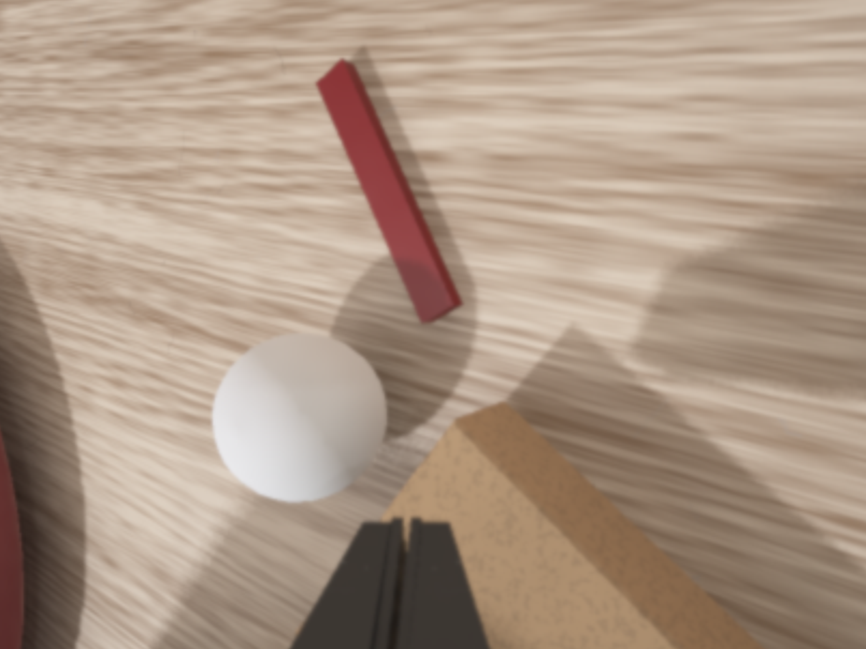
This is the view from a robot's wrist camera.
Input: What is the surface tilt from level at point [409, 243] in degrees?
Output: 1°
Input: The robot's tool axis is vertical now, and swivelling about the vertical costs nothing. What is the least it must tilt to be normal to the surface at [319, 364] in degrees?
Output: 70°
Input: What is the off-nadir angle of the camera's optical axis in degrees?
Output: 32°
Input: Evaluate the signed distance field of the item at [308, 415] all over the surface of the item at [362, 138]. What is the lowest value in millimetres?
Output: 16 millimetres
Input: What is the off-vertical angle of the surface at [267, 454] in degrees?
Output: 65°
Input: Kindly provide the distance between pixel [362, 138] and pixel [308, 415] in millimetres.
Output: 69 millimetres
